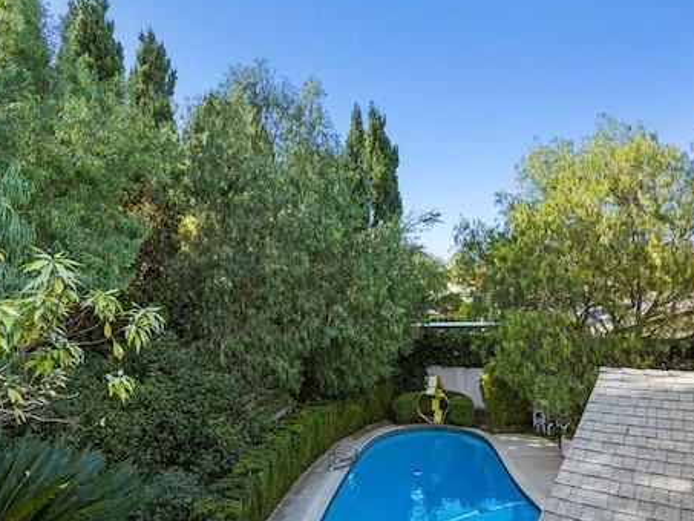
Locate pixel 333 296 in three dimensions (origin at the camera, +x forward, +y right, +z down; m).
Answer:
(15.19, -0.39, 1.16)

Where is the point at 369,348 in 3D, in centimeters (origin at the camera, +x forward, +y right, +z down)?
(1562, 79, 291)

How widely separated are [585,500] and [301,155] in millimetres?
13696

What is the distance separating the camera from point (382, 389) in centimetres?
2006

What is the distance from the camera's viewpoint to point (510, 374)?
13.7 metres

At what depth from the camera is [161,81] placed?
62.2 ft

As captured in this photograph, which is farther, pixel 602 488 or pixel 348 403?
pixel 348 403

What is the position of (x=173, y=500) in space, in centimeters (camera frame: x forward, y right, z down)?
(818, -287, 403)

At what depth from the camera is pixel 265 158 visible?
49.4 ft

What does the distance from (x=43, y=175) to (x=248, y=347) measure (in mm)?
6699

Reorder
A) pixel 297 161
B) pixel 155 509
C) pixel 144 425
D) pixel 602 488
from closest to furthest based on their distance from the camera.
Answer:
pixel 602 488
pixel 155 509
pixel 144 425
pixel 297 161

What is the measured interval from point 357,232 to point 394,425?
8064 mm

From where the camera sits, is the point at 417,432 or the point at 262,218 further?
the point at 417,432

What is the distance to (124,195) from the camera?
12879 millimetres

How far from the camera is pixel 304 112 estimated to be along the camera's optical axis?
17.5 metres

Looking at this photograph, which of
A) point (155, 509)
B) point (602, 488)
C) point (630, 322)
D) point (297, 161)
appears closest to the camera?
point (602, 488)

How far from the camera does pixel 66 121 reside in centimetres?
972

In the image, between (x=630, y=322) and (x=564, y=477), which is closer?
(x=564, y=477)

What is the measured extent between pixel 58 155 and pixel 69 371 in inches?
166

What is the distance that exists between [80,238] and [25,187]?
75.3 inches

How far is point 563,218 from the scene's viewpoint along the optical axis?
1306 centimetres

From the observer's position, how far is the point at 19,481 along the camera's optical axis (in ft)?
14.9

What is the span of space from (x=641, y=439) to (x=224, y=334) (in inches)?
435
